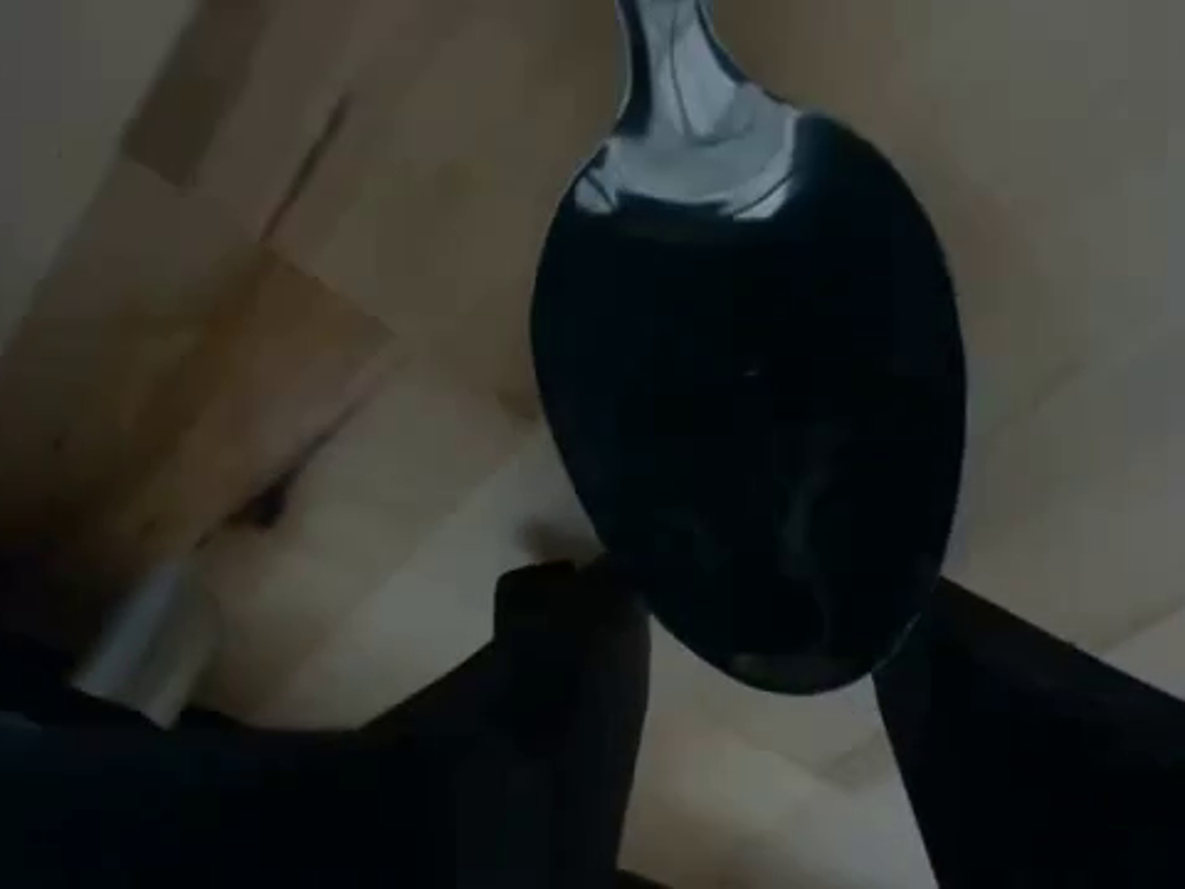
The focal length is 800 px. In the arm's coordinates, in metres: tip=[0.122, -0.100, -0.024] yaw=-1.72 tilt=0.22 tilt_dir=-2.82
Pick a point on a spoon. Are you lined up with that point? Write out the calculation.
Spoon: pixel (746, 423)
Where the gripper would land: (772, 590)
Offset right in the image ≈ -0.007 m
Offset up in the image ≈ 0.036 m
Image right, in the arm's axes = (cos(yaw), sin(yaw)) = (cos(-1.72), sin(-1.72)) = (-0.149, -0.989)
Image up, in the arm's axes = (-sin(yaw), cos(yaw)) = (0.989, -0.149)
Move = offset right * image right + offset up * image up = -0.007 * (-0.149, -0.989) + 0.036 * (0.989, -0.149) = (0.037, 0.002) m
Goal = tip + move = (0.122, -0.100) + (0.037, 0.002) = (0.159, -0.098) m
Distance to move = sqrt(0.037^2 + 0.002^2) = 0.037 m
Lined up (within 0.02 m)? 0.037 >= 0.02, so no
